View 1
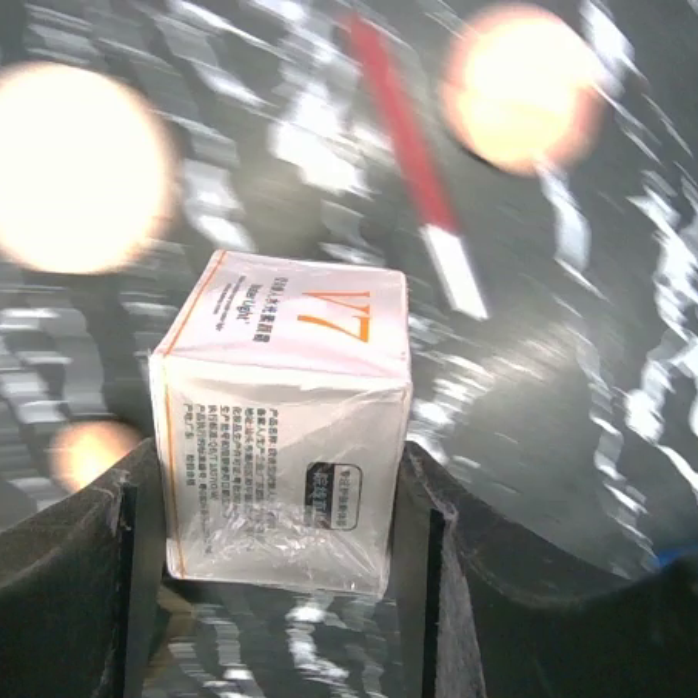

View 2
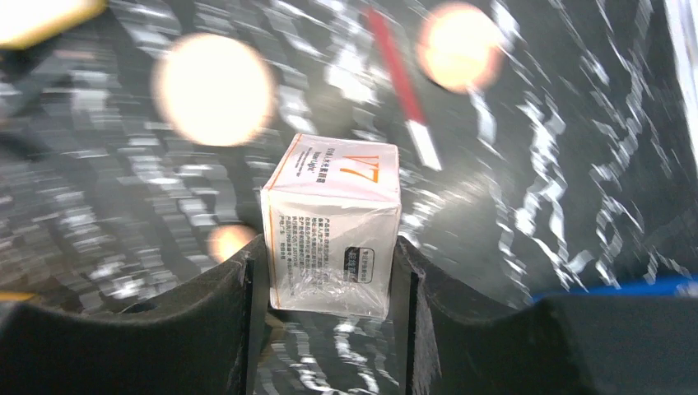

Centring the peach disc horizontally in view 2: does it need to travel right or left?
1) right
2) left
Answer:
1
